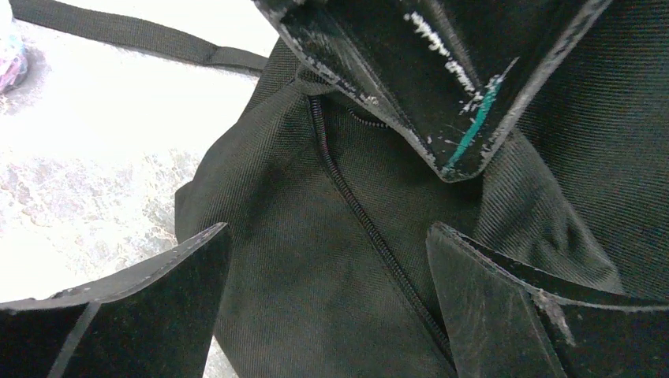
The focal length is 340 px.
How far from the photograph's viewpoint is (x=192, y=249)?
109 mm

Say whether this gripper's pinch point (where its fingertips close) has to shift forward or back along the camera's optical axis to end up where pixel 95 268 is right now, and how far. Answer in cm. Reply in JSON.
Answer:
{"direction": "forward", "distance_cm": 5.2}

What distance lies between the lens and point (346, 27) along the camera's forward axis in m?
0.07

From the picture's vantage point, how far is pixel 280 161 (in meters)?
0.16

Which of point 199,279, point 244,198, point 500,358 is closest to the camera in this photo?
point 500,358

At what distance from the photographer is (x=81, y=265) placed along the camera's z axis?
0.20 m

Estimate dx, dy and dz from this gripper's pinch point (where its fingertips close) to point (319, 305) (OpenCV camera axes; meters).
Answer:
(-0.005, 0.039, 0.015)

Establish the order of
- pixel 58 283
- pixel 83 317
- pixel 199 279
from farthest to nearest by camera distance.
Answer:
pixel 58 283 → pixel 199 279 → pixel 83 317

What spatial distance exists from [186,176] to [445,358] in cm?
20.4

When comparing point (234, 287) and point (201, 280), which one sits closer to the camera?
point (201, 280)

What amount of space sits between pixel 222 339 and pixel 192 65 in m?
0.22

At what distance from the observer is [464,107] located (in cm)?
8.6

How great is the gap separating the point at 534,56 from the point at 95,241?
0.24 metres

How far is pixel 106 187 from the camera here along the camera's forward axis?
221 millimetres

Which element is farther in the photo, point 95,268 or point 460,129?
point 95,268

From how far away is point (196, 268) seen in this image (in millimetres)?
110

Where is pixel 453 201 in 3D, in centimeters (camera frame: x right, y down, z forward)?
(5.0, 0.5, 14.0)

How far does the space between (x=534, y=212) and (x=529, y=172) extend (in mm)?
15

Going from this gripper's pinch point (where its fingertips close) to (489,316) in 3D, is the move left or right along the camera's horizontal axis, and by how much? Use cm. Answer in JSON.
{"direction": "right", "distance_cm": 4.3}

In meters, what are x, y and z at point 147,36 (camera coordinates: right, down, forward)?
(-0.150, -0.125, 0.274)

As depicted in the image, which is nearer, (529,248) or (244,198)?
(529,248)

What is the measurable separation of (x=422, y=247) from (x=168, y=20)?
11.29 inches

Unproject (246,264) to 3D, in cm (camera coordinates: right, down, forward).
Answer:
(-4.2, 3.6, 16.8)

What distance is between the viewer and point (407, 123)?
9.4cm

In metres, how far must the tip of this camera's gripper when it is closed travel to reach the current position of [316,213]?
0.01

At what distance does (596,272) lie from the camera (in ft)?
0.37

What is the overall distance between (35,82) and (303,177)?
20.5 cm
